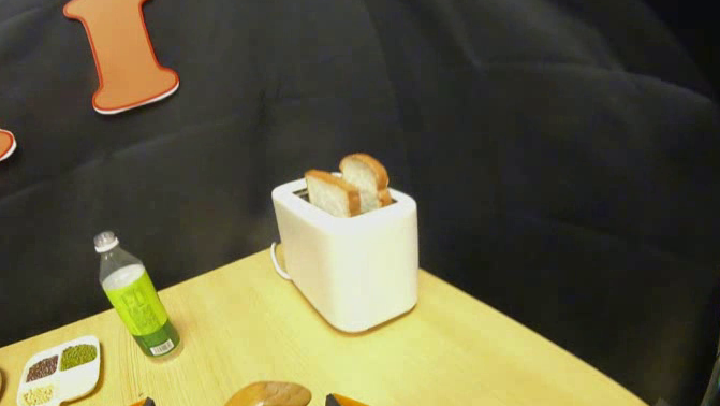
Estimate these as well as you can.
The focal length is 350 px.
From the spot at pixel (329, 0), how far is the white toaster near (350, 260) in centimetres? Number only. 65
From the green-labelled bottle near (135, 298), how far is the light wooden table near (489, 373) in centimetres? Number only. 41
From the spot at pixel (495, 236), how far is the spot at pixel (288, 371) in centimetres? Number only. 54
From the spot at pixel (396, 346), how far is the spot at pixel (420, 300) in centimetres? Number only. 9
